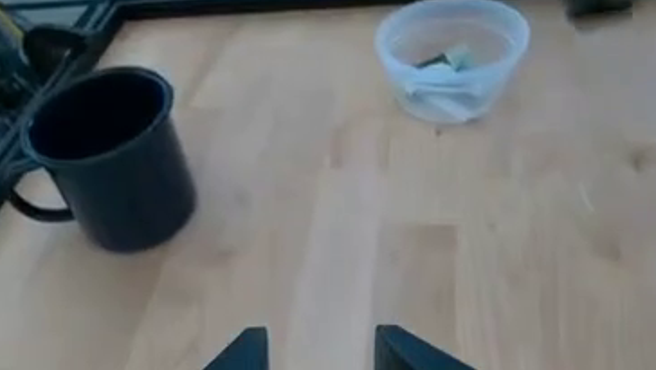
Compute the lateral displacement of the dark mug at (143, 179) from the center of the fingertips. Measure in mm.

Best guess: 87 mm to the left.

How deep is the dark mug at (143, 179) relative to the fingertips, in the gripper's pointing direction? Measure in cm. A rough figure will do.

I'd say 26 cm.

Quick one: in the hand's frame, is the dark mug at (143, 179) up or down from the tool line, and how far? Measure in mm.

Move the gripper 33 mm down.

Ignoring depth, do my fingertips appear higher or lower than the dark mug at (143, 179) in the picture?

In the picture, the fingertips appear lower than the dark mug at (143, 179).

